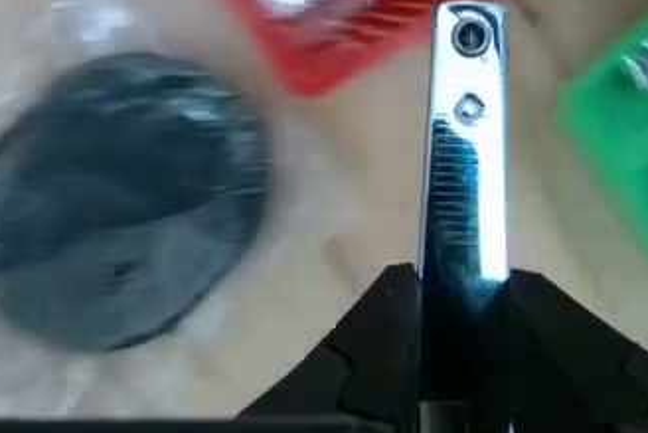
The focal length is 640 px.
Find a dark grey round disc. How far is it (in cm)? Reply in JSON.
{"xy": [111, 208], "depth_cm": 19.1}
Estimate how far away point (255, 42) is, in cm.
20.3
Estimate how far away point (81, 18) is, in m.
0.193
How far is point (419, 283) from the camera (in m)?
0.097
